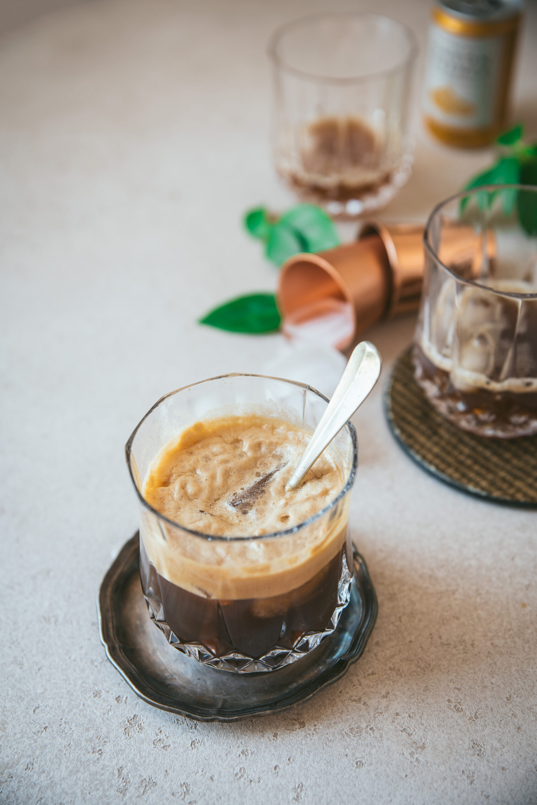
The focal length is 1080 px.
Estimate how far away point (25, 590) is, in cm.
45.5
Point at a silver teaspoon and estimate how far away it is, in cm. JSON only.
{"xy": [340, 406], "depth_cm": 39.7}
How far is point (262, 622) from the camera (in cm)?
38.9
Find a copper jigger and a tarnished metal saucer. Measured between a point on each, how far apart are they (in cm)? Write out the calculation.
Copper jigger: at (356, 277), depth ≈ 55.1 cm
Tarnished metal saucer: at (208, 683), depth ≈ 41.3 cm
Offset across the image ≈ 18.4 cm
Depth offset = 55.1 − 41.3 = 13.8 cm
Total distance = √(offset across the image² + depth offset²) = √(18.4² + 13.8²) = 23.0 cm
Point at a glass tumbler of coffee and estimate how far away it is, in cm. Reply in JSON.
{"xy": [227, 563], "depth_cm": 37.2}
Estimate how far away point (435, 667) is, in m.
0.423
